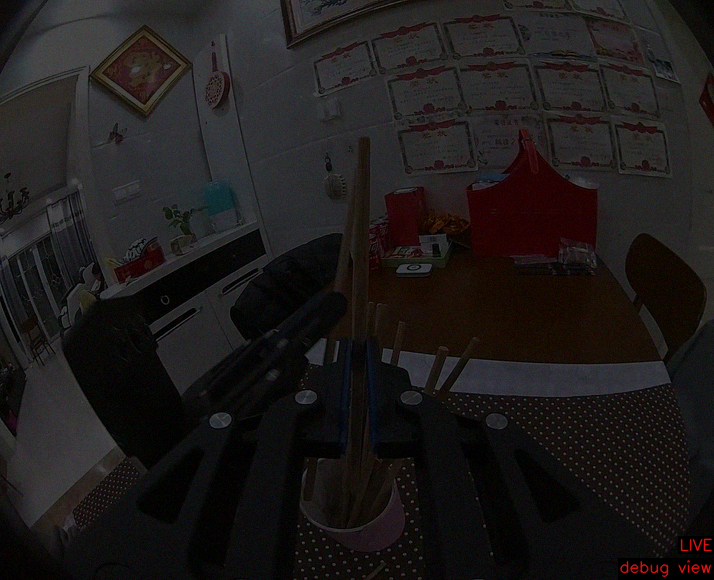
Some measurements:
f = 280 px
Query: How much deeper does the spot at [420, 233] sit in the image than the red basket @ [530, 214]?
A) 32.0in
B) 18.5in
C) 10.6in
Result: C
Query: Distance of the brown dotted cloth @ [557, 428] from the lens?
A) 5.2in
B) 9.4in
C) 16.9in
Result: B
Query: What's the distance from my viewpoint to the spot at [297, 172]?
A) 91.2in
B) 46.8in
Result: B
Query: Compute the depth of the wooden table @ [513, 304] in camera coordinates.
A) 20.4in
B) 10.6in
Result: A
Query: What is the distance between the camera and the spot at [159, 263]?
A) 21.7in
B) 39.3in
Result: B
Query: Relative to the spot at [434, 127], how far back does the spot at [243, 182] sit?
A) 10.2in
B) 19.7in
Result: B
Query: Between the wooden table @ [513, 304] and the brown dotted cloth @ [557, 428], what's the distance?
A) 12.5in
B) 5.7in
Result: A
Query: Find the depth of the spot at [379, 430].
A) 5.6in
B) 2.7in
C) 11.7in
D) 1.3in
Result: B
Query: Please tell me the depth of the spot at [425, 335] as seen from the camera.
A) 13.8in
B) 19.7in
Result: B
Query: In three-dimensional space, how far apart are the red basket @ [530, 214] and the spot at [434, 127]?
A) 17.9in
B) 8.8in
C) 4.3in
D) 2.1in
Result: A
